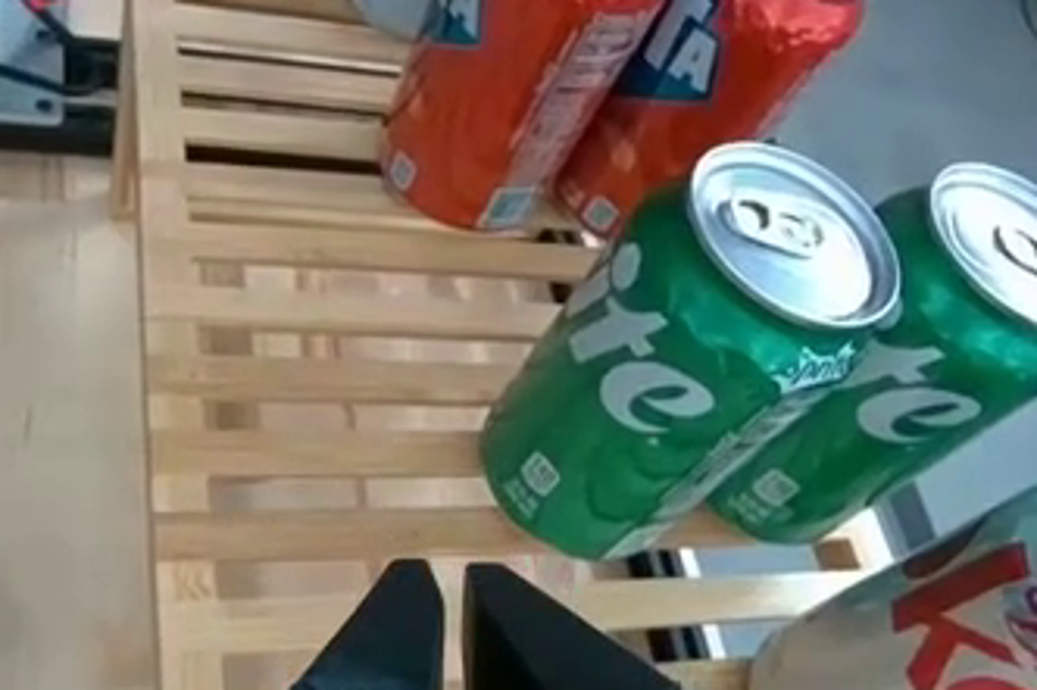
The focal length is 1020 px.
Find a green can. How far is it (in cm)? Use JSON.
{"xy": [738, 291], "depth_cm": 21.9}
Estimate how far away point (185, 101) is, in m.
0.376
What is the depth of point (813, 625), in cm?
28.5
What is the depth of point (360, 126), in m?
0.381
